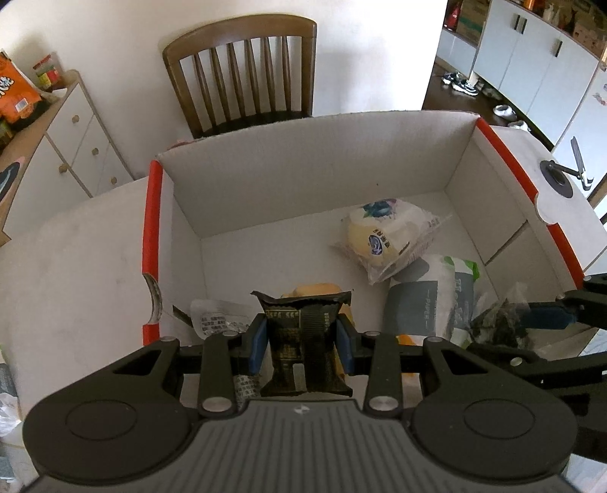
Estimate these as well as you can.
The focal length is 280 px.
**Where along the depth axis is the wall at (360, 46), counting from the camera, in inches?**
30.9

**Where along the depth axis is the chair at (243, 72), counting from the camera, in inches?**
30.0

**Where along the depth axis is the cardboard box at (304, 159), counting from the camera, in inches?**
8.4

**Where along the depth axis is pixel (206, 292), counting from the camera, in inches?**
9.4

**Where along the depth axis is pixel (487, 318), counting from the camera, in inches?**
5.9

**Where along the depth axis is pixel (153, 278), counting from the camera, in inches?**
5.3

